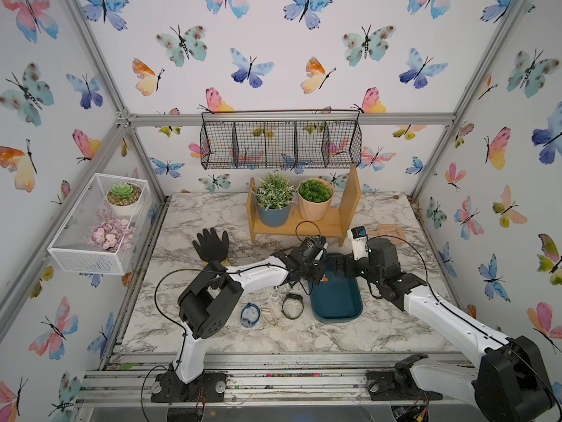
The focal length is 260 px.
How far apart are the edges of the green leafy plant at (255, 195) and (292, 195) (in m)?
0.133
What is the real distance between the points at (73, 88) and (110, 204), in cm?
35.2
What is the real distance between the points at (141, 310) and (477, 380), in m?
0.916
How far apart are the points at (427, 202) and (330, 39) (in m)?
0.779
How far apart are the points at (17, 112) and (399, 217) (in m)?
1.280
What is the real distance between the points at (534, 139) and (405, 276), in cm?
49.3
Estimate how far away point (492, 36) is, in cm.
76.7
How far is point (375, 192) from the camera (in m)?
1.244
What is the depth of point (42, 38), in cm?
64.7
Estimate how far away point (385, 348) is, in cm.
82.3
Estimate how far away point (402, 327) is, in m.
0.862
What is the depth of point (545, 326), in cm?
65.4
